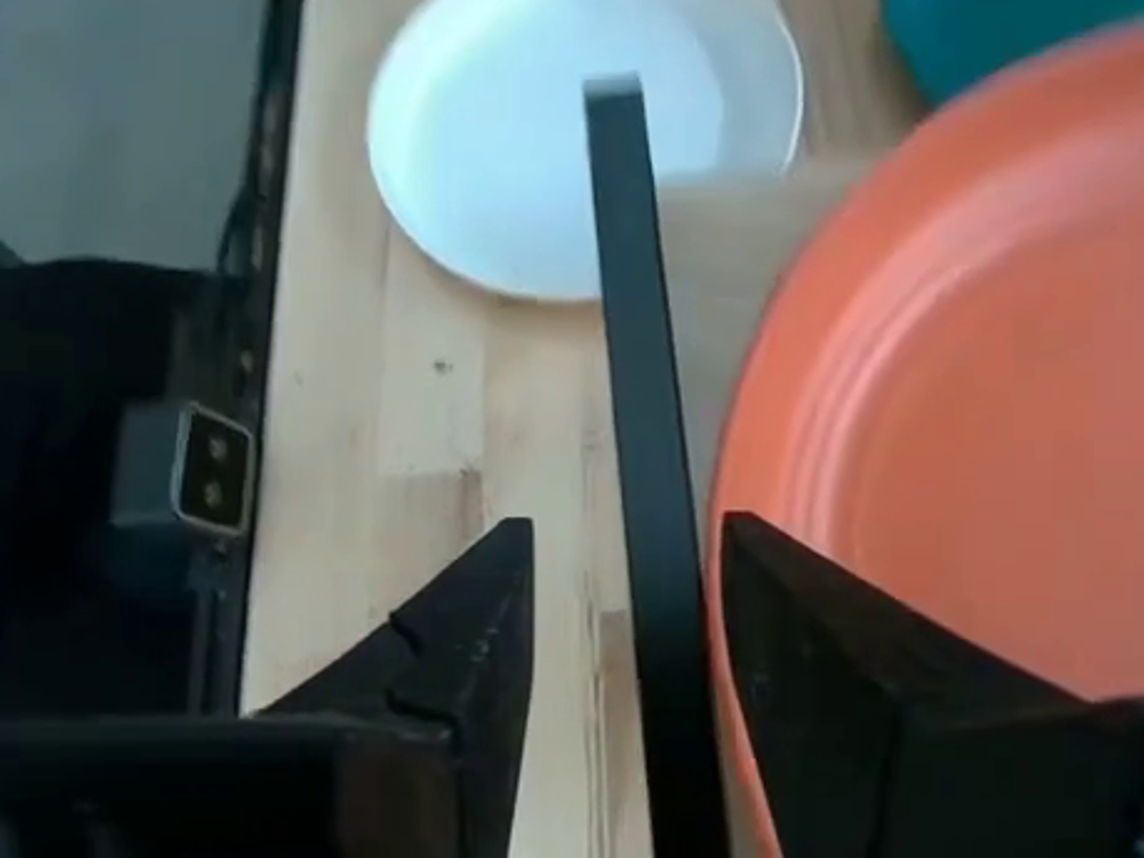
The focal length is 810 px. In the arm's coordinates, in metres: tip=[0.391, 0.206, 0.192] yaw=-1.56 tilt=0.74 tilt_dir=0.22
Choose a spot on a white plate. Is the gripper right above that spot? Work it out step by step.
White plate: at (528, 28)
Spot straight below the gripper: (644, 570)
Offset right in the picture ≈ -0.060 m
Offset up in the picture ≈ 0.288 m
Picture right, in the arm's axes = (cos(yaw), sin(yaw)) = (cos(-1.56), sin(-1.56)) = (0.011, -1.000)
Picture up, in the arm's axes = (-sin(yaw), cos(yaw)) = (1.000, 0.011)
Move = offset right × picture right + offset up × picture up = -0.060 × (0.011, -1.000) + 0.288 × (1.000, 0.011) = (0.287, 0.063) m
Goal = tip + move = (0.391, 0.206) + (0.287, 0.063) = (0.678, 0.269) m
Distance to move = √(0.287² + 0.063²) = 0.294 m
Lined up (within 0.02 m)? 0.294 ≥ 0.02, so no
